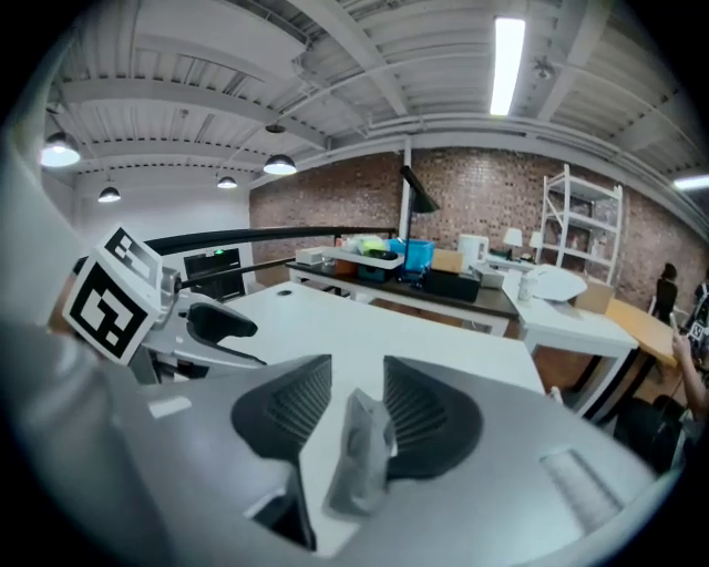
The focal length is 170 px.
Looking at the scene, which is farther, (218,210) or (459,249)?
(218,210)

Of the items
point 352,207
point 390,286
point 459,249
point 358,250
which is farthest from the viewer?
point 352,207

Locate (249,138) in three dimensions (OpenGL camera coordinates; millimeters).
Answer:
(-2102, 2632, -2329)

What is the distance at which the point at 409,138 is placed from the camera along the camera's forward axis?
2.133m

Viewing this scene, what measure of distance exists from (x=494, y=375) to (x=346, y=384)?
258 millimetres

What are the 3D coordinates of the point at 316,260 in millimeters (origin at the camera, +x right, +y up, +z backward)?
(-258, 85, -996)

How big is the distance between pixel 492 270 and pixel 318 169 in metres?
3.795

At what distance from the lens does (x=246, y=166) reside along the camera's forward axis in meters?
3.974

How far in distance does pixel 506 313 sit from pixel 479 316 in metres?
0.097

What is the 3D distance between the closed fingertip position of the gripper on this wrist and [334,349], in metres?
0.217

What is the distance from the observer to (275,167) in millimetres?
2070

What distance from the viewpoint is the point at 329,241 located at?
137.63 inches

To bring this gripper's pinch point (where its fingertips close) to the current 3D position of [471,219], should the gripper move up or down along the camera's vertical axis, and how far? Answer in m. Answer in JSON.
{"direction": "up", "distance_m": 0.864}

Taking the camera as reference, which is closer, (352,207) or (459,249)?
(459,249)

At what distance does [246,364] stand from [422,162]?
306.8 centimetres

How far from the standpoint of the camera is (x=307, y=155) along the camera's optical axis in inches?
131.67

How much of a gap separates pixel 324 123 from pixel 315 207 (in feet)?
5.707

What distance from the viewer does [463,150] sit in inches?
74.43

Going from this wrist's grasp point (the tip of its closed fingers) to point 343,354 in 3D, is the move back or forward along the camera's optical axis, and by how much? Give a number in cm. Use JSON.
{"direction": "forward", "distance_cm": 18.0}

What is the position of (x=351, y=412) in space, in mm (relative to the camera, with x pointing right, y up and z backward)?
(-9, -179, -179)

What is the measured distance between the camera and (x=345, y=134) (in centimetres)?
279.4

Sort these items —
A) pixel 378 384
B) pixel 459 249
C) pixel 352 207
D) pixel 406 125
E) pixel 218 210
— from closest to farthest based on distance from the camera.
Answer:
pixel 378 384 → pixel 459 249 → pixel 406 125 → pixel 352 207 → pixel 218 210

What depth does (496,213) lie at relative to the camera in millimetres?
1892

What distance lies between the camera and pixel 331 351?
293 millimetres

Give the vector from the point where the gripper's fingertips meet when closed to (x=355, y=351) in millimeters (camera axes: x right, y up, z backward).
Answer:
(1, -93, -190)

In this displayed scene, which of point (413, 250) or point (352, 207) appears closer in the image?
point (413, 250)

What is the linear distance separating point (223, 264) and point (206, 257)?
23.15 inches
